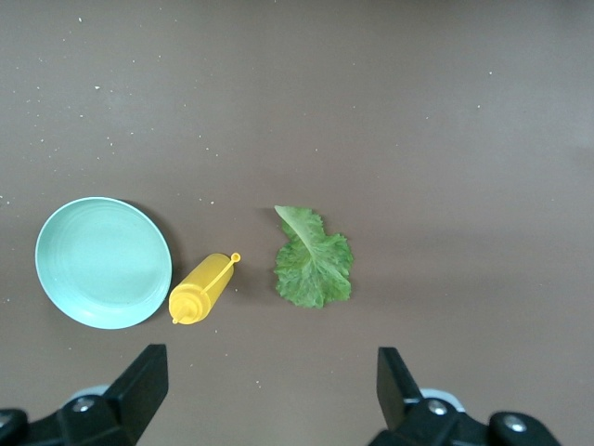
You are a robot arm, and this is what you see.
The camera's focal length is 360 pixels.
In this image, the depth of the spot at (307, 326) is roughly 55.7 centimeters.
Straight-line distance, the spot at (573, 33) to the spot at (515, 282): 35.2 centimeters.
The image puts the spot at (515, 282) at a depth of 54.1 centimeters.
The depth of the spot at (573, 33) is 47.9 centimeters.
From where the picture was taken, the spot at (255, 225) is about 52.9 centimeters away.
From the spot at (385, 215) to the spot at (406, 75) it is 19.5 centimeters.
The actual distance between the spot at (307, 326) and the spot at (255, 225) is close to 17.7 centimeters.
